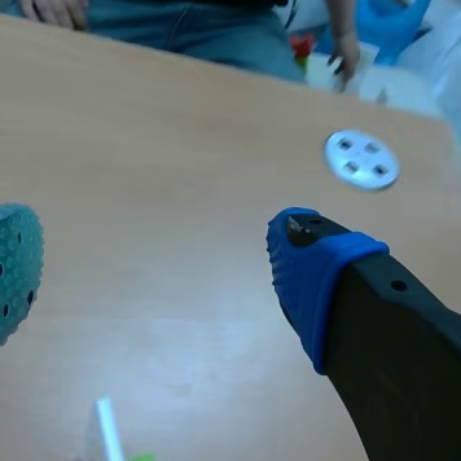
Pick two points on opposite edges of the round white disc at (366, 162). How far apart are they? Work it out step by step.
Actual size ≈ 7.9 cm
Opposite edges: (325, 145), (397, 175)
Size in the image = √((397 - 325)² + (175 - 145)²) = 78 px
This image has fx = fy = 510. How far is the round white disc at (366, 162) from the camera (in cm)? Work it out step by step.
Depth = focal length · actual size / size in the image = 510 · 7.9 / 78 = 51.7 cm
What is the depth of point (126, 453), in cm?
29.9
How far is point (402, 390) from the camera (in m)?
0.082
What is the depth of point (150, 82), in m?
0.513
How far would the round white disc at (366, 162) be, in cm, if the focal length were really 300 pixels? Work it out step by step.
Depth = focal length · actual size / size in the image = 300 · 7.9 / 78 = 30.4 cm
